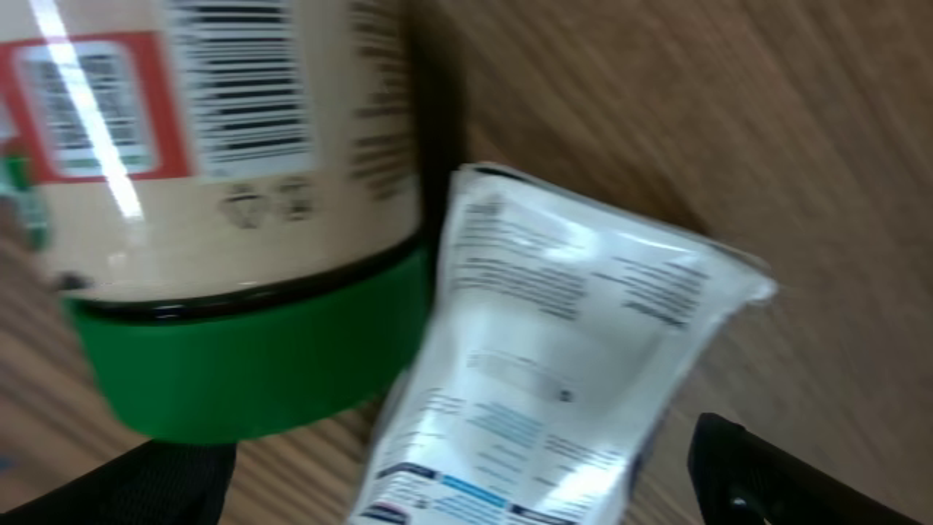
[request] Could the gripper sweep through the whole left half of the photo and hit the bottle located at (209, 111)?
A) yes
B) no
[reply] A) yes
[request] Which side of the green lid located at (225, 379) is the midpoint between the white packet located at (588, 293) and the green lid, right or left?
A) left
B) right
[reply] B) right
[request] Which side should I shove the green lid from, left or right, so it slides out of the frame across the more distant side edge?
A) right
B) left
[reply] B) left
[request] If a robot used the bottle located at (209, 111)'s position as its estimate of where the white packet located at (588, 293) is, which way would that estimate be off in the image, left or right?
A) left
B) right
[reply] A) left
[request] Sliding a ruler held flat across the picture from its bottom edge upward, which of the bottle located at (209, 111) or the green lid does the ruler reach first?
A) the bottle
B) the green lid
[reply] B) the green lid
